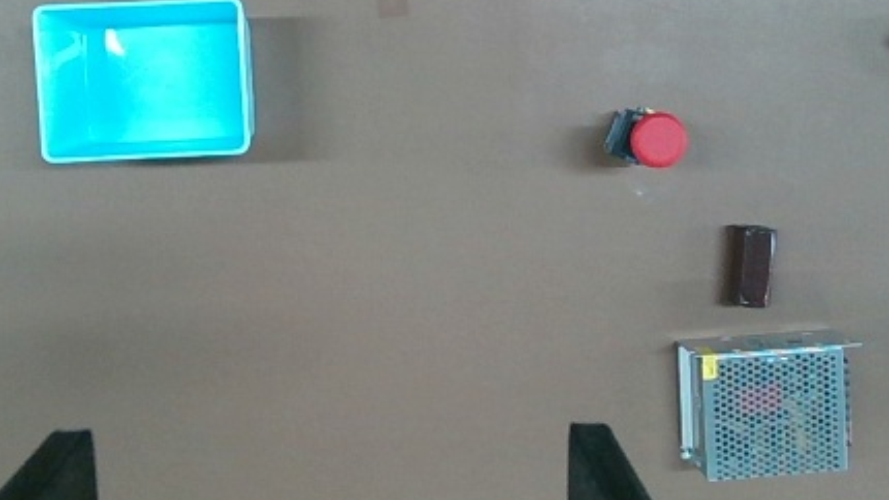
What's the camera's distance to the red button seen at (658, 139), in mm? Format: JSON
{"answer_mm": 548}

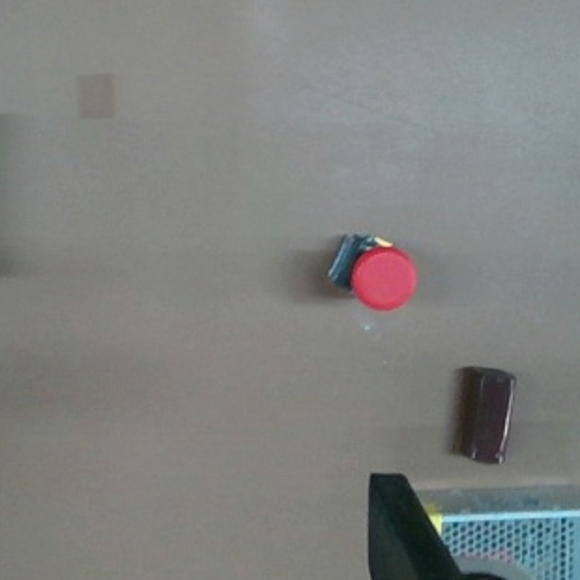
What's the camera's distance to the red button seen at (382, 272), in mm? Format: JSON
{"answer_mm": 429}

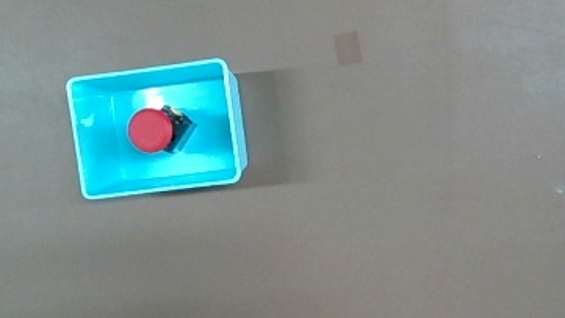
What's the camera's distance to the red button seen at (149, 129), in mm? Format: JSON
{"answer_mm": 521}

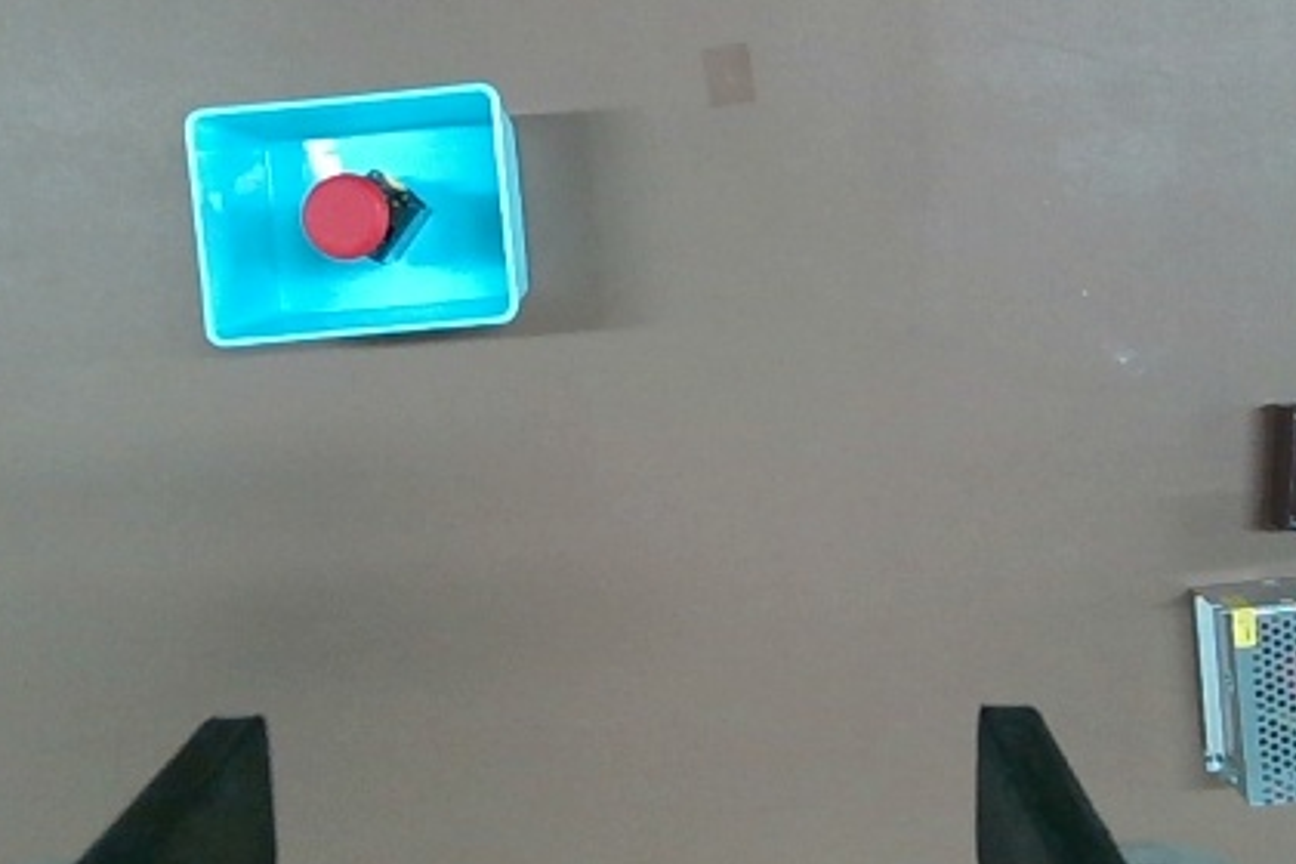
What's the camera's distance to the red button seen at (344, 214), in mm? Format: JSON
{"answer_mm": 531}

